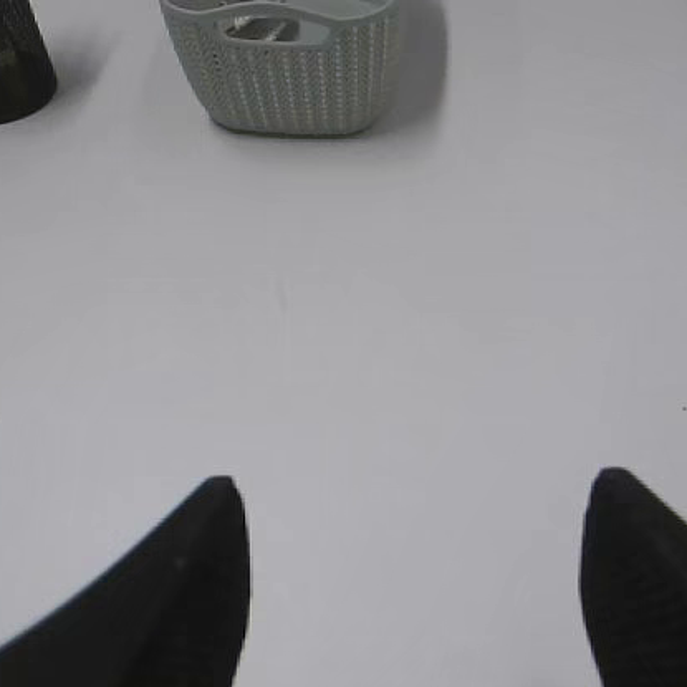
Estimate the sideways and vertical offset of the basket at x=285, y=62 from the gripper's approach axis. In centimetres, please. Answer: left 7.1 cm, then up 3.8 cm
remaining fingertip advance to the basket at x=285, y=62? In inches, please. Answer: 16.1 in
